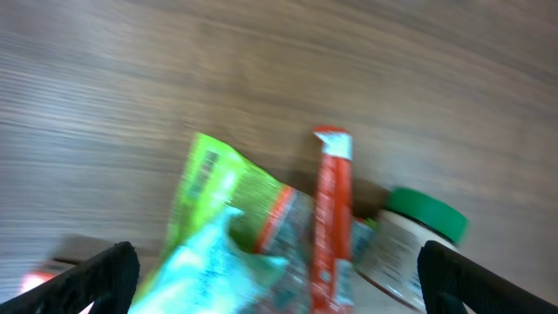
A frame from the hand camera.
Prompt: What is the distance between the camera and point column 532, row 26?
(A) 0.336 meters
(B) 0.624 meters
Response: A

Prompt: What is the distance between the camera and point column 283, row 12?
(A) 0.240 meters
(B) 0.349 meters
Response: A

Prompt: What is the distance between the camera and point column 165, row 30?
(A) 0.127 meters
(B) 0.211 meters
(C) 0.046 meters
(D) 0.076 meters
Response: B

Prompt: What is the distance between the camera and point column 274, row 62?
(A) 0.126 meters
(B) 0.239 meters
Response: B

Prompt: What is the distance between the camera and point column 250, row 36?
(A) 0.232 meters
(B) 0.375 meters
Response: A

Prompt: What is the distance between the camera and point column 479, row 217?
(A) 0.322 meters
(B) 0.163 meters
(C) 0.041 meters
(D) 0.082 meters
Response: A

